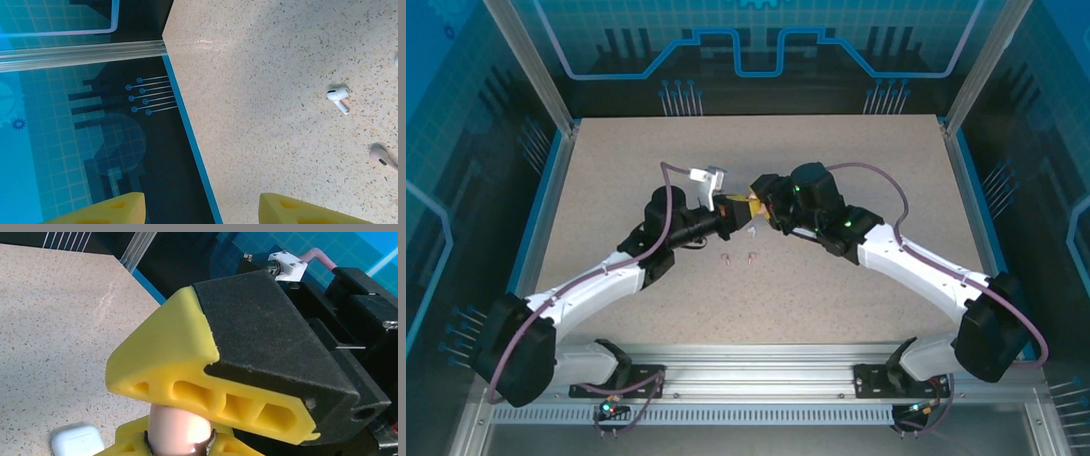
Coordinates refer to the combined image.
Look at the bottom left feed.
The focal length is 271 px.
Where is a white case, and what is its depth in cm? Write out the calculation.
Pixel: (77, 444)
Opposite edges: (52, 453), (99, 432)
Apparent size = √((99 − 52)² + (453 − 432)²) = 51 px
Actual size ≈ 5.8 cm
Distance = focal length × actual size ÷ apparent size = 271 × 5.8 ÷ 51 = 30.8 cm
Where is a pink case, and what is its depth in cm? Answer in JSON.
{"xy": [178, 437], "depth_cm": 7.7}
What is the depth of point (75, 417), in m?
0.361
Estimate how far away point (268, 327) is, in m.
0.075
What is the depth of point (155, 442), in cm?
7.9
